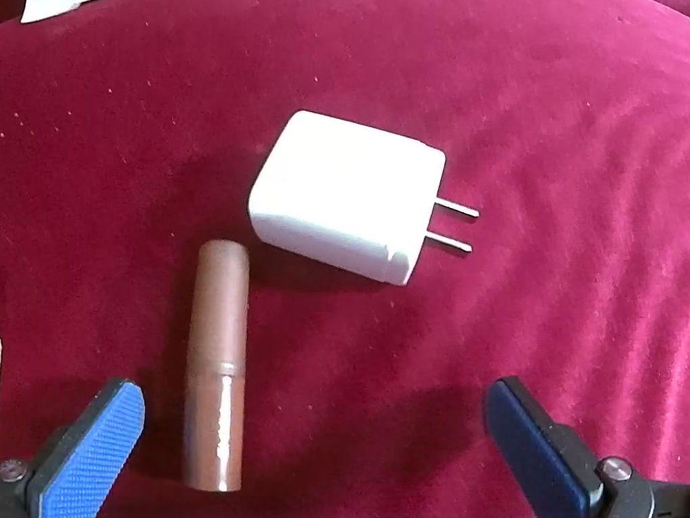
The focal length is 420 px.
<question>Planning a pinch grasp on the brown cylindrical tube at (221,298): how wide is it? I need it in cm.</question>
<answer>Close to 1.6 cm.</answer>
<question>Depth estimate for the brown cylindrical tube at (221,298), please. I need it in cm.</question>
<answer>Close to 11.9 cm.</answer>
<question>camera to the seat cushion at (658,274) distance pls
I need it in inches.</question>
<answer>The depth is 5.0 in.</answer>
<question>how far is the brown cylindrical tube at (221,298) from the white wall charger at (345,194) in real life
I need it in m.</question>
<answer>Somewhere around 0.046 m.</answer>
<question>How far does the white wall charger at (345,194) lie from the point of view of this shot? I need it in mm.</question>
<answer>Somewhere near 118 mm.</answer>
